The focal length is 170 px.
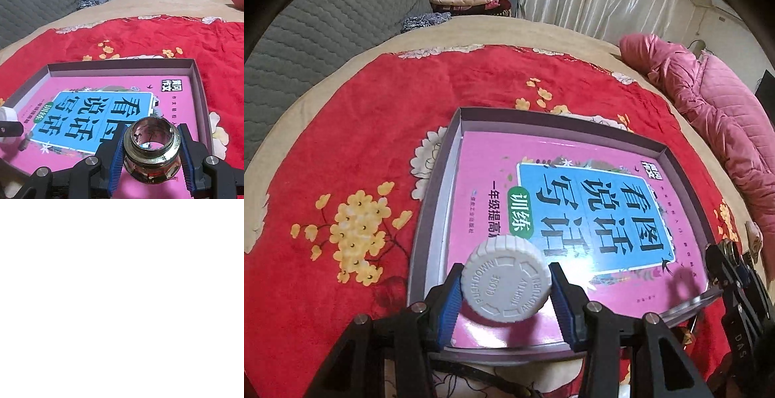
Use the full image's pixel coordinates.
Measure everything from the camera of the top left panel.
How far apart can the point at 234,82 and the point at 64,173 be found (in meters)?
0.272

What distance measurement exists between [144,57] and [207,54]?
13.6 cm

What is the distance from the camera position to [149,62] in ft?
0.922

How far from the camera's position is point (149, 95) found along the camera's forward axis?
0.247 metres

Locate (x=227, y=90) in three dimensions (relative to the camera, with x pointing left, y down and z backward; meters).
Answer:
(-0.160, -0.011, -0.223)

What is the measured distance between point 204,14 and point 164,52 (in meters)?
0.482

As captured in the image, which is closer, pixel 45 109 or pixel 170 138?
pixel 170 138

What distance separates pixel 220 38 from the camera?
1.178 feet

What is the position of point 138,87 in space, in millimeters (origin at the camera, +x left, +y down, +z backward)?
(-25, -19, -269)

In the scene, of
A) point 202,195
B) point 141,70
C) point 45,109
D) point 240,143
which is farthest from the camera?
point 141,70

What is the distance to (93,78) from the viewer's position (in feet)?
1.034

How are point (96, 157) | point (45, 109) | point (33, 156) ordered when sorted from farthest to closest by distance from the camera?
1. point (45, 109)
2. point (33, 156)
3. point (96, 157)

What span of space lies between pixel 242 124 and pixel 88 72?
27.4cm

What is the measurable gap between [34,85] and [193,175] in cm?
32.8

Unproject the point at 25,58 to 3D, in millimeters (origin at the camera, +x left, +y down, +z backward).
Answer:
(321, -122, -478)

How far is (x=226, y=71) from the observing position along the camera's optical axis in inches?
10.14

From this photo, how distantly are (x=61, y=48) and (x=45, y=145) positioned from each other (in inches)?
14.00

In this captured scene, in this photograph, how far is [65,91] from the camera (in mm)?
298

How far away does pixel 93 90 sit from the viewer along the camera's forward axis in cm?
28.4

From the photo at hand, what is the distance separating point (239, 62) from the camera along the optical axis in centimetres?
26.9

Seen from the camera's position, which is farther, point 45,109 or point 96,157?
point 45,109

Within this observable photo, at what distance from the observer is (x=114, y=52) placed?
37.6cm
